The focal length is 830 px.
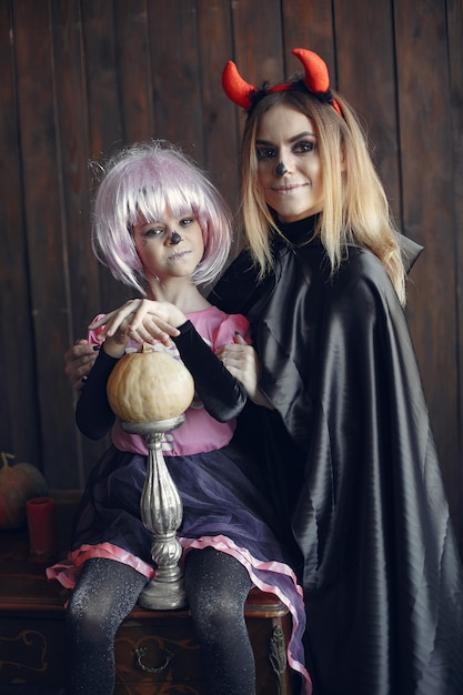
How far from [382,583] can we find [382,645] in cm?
12

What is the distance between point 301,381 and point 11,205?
1388mm

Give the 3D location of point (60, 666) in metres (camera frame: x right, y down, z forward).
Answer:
(-0.34, 0.63, 1.65)

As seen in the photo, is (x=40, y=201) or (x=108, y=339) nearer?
(x=108, y=339)

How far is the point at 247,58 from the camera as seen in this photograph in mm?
2422

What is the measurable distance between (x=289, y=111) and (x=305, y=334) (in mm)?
456

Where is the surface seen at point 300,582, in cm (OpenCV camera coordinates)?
(13, 46, 163)

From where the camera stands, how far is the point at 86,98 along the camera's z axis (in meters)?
2.53

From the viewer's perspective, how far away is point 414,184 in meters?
2.40

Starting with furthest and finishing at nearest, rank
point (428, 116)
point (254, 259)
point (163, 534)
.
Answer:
point (428, 116) > point (254, 259) > point (163, 534)

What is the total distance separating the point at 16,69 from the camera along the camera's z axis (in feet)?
8.43

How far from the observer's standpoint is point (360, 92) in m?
2.39

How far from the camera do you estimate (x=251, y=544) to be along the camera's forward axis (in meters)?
1.57

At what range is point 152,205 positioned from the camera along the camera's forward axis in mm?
1645

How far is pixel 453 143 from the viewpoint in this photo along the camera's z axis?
237cm

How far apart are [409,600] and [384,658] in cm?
12

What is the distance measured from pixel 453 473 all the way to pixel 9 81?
1822 millimetres

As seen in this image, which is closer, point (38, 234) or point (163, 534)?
point (163, 534)

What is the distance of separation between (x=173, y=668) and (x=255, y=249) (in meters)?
0.86

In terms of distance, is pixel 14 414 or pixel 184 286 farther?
pixel 14 414

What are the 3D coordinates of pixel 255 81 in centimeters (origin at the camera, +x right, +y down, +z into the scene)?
(7, -77, 242)

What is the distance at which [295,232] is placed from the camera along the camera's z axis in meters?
1.78

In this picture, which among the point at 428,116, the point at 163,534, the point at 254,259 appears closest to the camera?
the point at 163,534
